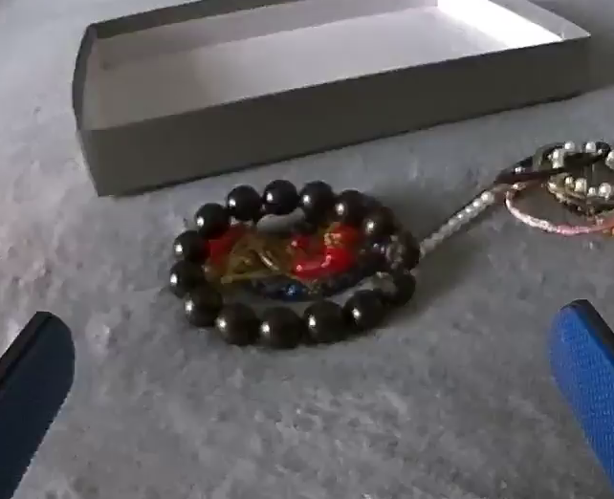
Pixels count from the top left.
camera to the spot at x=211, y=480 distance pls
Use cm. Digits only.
15.2

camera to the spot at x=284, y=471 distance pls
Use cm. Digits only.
15.3

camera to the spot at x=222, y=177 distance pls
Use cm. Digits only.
27.9

